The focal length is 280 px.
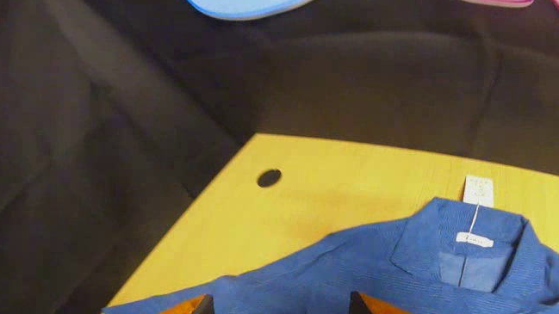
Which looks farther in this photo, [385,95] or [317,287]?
[385,95]

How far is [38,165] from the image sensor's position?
618mm

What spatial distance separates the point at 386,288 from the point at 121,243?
0.941m

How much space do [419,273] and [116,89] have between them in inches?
29.92

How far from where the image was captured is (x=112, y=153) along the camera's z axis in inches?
28.70

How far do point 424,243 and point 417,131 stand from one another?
0.223 meters

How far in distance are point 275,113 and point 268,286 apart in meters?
0.396

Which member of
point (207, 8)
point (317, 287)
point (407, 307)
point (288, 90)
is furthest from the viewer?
point (288, 90)

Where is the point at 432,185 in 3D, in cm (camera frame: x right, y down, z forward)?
(25.3, 4.4, 40.3)

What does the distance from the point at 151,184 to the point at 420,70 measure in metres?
0.839

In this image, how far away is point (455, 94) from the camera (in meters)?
0.340

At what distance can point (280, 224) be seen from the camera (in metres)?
0.448

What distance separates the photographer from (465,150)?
0.405m

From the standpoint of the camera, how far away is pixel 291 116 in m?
0.580

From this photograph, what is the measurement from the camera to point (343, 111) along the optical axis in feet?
1.623

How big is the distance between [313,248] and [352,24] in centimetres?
37.1

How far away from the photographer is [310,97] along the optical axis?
50.2cm

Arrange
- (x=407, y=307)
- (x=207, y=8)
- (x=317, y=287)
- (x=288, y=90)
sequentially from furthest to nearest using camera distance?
(x=288, y=90) > (x=207, y=8) > (x=317, y=287) > (x=407, y=307)

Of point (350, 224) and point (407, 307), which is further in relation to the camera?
point (350, 224)

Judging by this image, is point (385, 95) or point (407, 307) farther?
point (385, 95)

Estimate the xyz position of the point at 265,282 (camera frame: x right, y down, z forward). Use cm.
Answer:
(-1.9, 20.2, 35.5)

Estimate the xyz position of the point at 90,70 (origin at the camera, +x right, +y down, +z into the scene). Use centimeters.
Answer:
(-46.4, -26.9, 54.5)

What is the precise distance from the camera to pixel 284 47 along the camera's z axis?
0.425 meters
